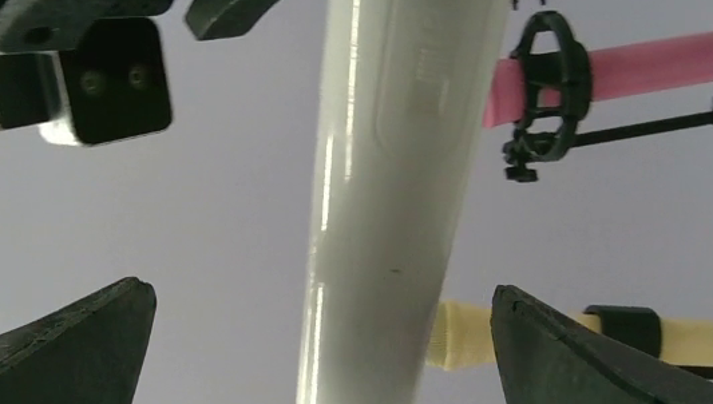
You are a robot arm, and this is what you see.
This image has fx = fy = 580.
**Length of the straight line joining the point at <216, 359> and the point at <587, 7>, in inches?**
Just about 24.8 in.

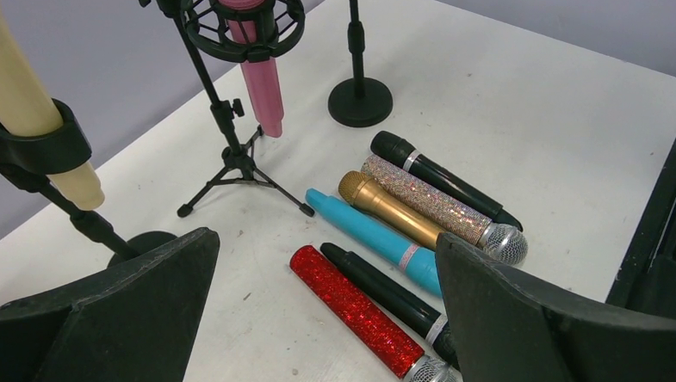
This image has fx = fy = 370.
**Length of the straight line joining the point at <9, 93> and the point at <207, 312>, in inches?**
Just about 12.3 in.

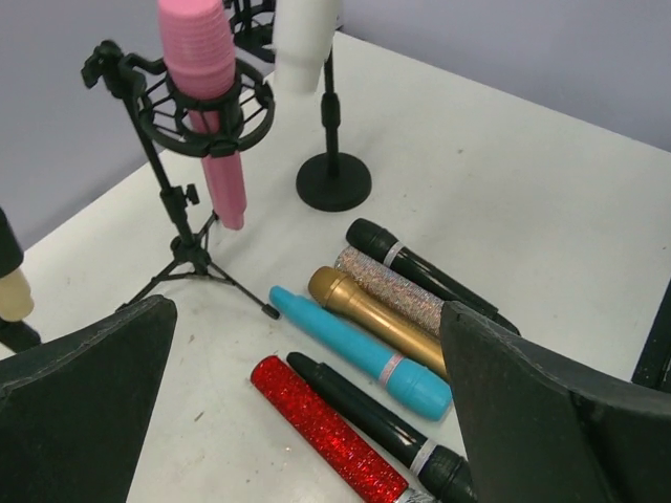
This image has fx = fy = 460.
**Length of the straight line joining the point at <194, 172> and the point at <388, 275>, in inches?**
Just about 13.7 in.

